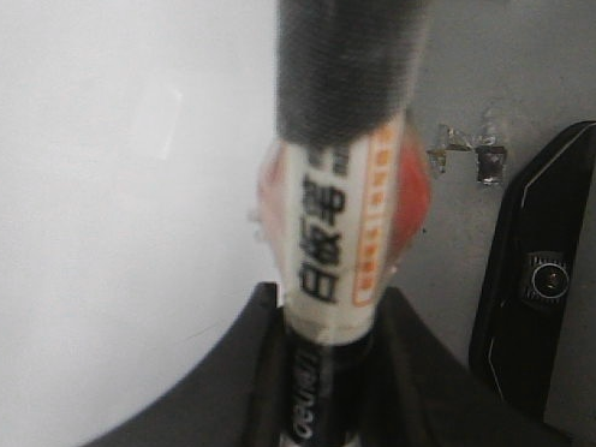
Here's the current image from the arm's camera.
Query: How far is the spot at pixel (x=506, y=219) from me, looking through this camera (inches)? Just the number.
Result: 39.0
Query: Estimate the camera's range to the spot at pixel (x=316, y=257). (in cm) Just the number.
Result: 8.9
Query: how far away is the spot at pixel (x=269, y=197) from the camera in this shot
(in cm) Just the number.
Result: 9.5
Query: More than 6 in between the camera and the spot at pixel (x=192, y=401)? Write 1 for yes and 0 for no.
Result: 0
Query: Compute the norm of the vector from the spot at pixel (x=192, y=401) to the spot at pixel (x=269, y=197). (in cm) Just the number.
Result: 3.3
